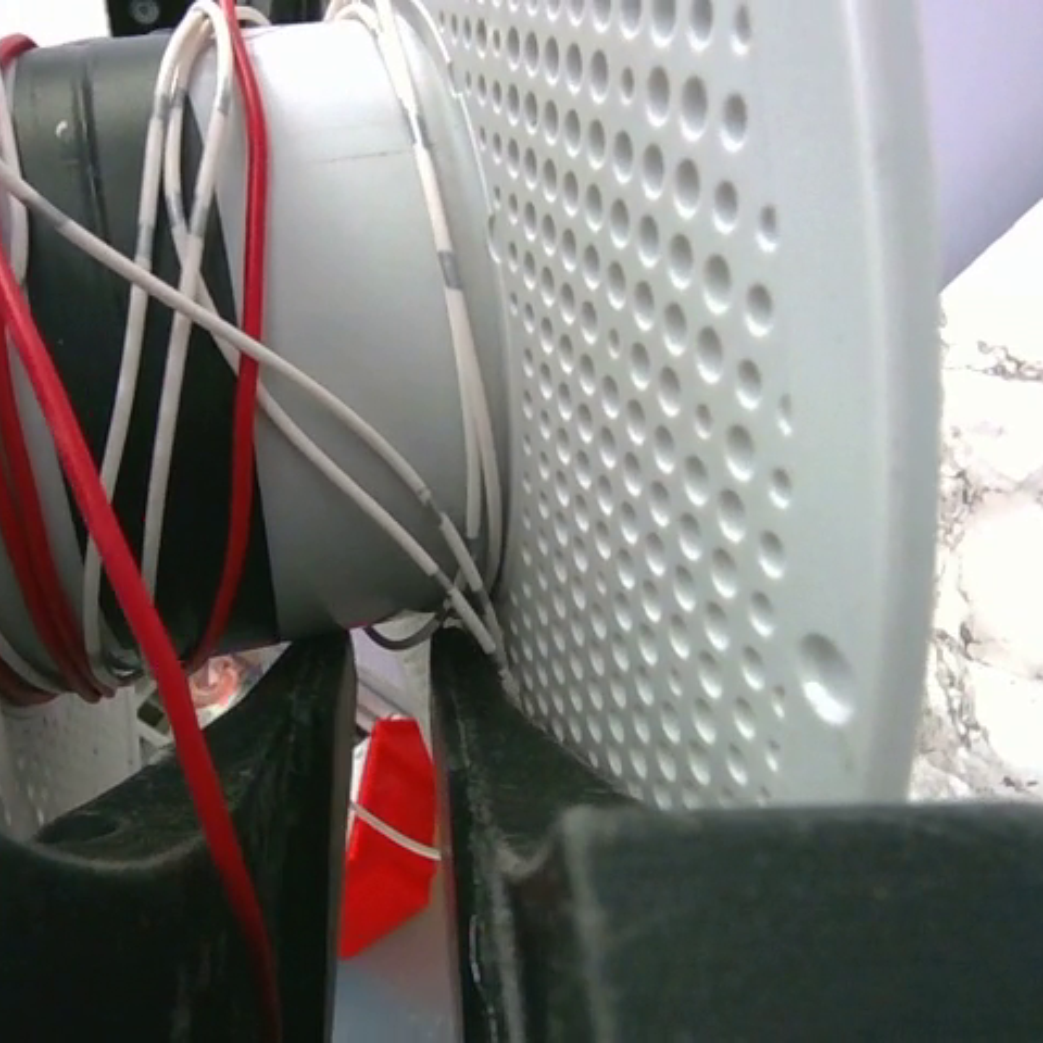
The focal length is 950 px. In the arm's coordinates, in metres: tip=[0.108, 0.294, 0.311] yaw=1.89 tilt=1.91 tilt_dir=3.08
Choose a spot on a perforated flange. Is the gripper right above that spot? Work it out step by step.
Perforated flange: pixel (698, 124)
Spot straight below the gripper: right of the image
Offset right in the image: about 0.072 m, ignoring height (the point only appears left of the landing spot because of the viewpoint)
Offset up in the image: about -0.055 m
Image right, in the arm's axes = (cos(yaw), sin(yaw)) = (cos(1.89), sin(1.89)) = (-0.314, 0.949)
Image up, in the arm's axes = (-sin(yaw), cos(yaw)) = (-0.949, -0.314)
Move = offset right * image right + offset up * image up = 0.072 * (-0.314, 0.949) + (-0.055) * (-0.949, -0.314) = (0.030, 0.086) m
New position = tip + move = (0.108, 0.294) + (0.030, 0.086) = (0.138, 0.380) m
Length of the move = sqrt(0.030^2 + 0.086^2) = 0.091 m
Lined up (within 0.02 m)? 0.091 >= 0.02, so no
